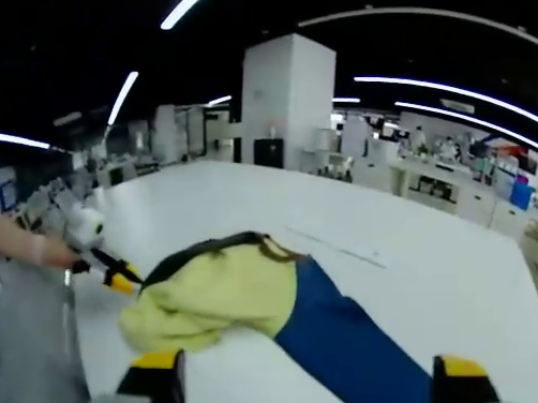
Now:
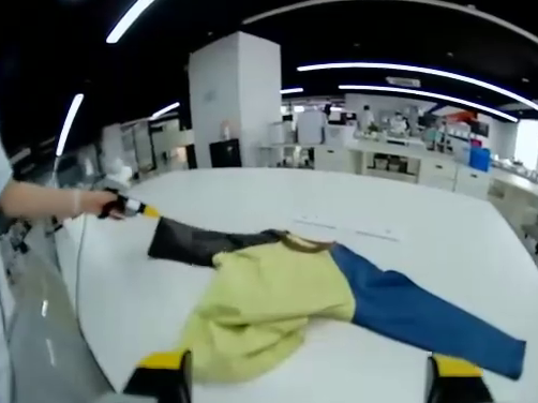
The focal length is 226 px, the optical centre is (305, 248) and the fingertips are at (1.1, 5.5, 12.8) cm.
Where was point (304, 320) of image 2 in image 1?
[227, 323]
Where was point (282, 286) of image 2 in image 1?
[229, 287]
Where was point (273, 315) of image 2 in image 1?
[205, 311]
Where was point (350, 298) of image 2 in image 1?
[286, 315]
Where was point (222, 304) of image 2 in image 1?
[165, 289]
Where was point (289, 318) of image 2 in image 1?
[217, 318]
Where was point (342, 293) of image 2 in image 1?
[282, 307]
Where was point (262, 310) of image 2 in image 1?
[198, 303]
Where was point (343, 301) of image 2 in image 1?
[276, 316]
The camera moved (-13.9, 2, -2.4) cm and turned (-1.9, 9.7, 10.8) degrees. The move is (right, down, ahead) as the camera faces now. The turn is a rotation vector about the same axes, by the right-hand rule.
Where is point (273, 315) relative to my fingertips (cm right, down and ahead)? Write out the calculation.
Match in image 1: (205, 311)
Lens distortion: too large to triangulate
Depth by eye ~ 29.5 cm
Right of the camera ~ -4.3 cm
Down from the camera ~ 9.1 cm
Offset = (right, down, depth) - fingertips = (-4.3, 9.1, 29.5) - (1.1, 5.5, 12.8) = (-5.4, 3.6, 16.7) cm
If I closed now, would that point be between the fingertips? no
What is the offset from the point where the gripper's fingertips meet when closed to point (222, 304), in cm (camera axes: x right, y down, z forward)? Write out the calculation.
Match in image 1: (165, 289)
Lens distortion: too large to triangulate
Depth by eye ~ 29.0 cm
Right of the camera ~ -11.5 cm
Down from the camera ~ 7.7 cm
Offset = (right, down, depth) - fingertips = (-11.5, 7.7, 29.0) - (1.1, 5.5, 12.8) = (-12.6, 2.2, 16.2) cm
If I closed now, would that point be between the fingertips? no
